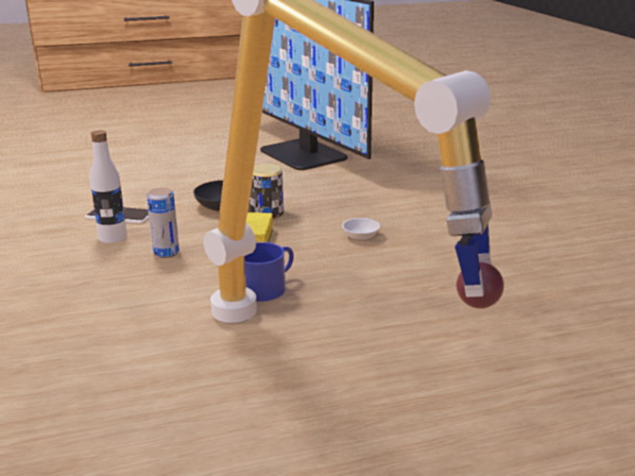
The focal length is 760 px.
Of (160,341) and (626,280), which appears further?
(626,280)

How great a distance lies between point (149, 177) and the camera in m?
1.95

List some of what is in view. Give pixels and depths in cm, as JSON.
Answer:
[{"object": "mug", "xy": [268, 273], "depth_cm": 134.0}, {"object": "bottle", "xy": [106, 192], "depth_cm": 154.7}, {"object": "bowl", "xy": [361, 228], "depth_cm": 162.8}, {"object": "can", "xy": [267, 190], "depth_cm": 165.6}]

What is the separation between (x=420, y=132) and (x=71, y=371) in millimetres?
1405

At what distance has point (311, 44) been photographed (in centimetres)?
192.4

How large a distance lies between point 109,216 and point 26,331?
0.36 meters

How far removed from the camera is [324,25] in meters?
0.93

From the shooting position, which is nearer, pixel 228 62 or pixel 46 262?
pixel 46 262

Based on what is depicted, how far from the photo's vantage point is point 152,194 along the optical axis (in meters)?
1.48

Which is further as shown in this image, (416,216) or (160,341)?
(416,216)

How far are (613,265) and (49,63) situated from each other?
2.09 m

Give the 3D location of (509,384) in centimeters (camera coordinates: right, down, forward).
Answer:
(28.7, 21.9, 112.5)

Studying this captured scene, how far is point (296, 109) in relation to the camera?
2061 mm

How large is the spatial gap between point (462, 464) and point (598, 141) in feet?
4.86

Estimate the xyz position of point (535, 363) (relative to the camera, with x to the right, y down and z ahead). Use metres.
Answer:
(0.339, 0.195, 1.175)

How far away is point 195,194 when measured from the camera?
1730mm

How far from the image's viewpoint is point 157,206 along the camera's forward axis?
1.47m

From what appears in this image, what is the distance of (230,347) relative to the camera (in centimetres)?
122.7
